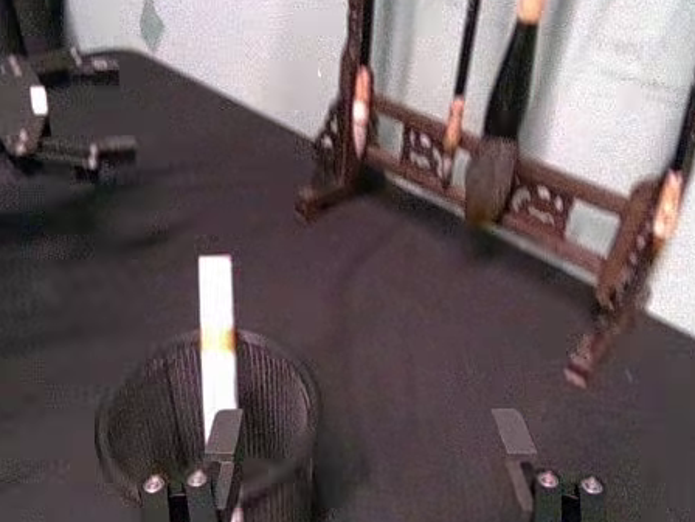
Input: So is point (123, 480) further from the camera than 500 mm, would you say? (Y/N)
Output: N
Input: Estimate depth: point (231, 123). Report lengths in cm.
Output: 66.9 cm
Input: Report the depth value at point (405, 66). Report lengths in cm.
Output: 51.6 cm
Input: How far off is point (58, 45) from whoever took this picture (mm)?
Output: 984 mm
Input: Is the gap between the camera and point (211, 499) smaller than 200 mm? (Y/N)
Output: Y
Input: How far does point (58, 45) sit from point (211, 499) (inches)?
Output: 41.1 in
